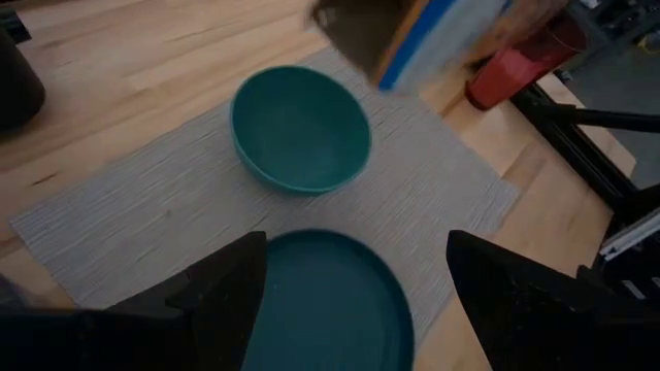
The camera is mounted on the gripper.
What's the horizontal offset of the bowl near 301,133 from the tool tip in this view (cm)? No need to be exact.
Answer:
5 to the left
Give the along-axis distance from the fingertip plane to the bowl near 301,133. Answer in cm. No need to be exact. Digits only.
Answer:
29
